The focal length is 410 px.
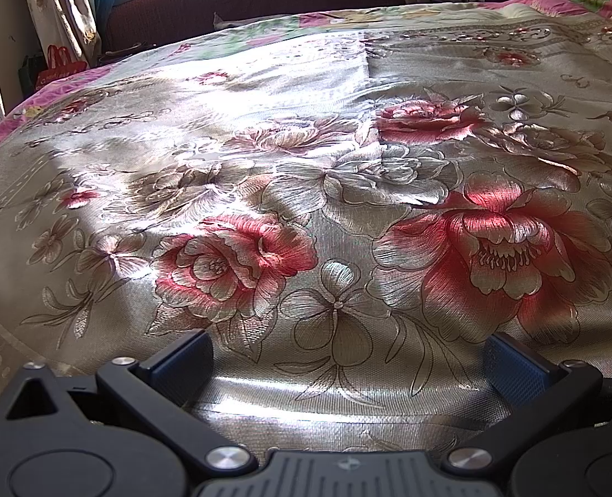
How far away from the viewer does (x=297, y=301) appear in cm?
15.8

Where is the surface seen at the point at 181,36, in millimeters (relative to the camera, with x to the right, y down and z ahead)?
(-587, -947, 1639)

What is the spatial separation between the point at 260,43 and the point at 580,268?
0.661 m

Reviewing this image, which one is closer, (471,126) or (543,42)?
(471,126)

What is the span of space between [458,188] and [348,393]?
0.123m

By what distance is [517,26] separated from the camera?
0.545 meters

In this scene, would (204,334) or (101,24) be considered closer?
(204,334)

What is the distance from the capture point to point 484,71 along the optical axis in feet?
1.295

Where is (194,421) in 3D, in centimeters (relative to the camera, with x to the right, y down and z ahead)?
(-2.2, 3.4, 7.4)

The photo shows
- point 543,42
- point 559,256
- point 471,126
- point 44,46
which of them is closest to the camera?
point 559,256

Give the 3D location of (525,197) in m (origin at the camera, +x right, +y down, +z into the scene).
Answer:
(0.109, -0.026, 0.185)

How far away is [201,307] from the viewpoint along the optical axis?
16.2 cm

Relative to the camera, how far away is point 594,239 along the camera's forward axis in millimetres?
156

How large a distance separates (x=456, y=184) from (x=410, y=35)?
1.532 ft

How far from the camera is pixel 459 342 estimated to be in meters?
0.135

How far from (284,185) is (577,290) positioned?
15.8 centimetres

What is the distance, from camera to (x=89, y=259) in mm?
198

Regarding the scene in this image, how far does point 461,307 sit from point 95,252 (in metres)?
0.180

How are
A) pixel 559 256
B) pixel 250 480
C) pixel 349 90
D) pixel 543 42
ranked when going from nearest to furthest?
pixel 250 480 < pixel 559 256 < pixel 349 90 < pixel 543 42

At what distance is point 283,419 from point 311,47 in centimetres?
55.3

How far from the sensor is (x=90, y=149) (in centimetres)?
33.7

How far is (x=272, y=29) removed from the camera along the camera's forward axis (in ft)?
2.587

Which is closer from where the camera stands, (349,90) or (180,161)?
(180,161)
